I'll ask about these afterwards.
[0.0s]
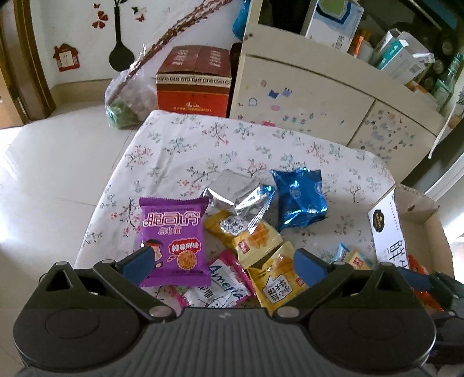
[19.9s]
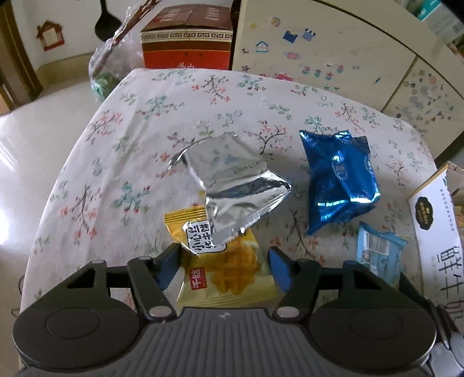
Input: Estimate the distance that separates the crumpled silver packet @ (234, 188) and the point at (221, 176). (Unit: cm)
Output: ~1.8 centimeters.
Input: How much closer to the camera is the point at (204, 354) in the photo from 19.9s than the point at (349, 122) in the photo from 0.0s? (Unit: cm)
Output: 33.2 centimeters.
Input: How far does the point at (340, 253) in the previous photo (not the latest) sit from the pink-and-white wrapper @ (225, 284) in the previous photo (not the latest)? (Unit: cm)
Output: ~16.9 centimeters.
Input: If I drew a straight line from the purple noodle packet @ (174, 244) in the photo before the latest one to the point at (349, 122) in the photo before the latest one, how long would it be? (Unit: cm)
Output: ~40.3 centimeters.
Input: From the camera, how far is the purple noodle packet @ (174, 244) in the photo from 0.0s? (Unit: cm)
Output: ~24.0 centimeters.
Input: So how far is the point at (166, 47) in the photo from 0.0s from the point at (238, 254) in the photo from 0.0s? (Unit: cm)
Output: ~73.8 centimeters.
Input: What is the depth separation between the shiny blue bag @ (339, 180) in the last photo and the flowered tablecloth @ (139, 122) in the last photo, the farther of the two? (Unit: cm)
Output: ~7.7 centimeters.
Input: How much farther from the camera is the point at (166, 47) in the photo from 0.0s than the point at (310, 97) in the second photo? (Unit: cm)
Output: 34.1 centimeters.
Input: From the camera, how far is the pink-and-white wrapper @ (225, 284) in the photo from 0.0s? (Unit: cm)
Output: ~23.2 centimeters.
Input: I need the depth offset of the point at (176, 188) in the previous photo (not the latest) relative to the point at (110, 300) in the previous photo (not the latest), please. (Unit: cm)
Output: ~25.2 centimeters.
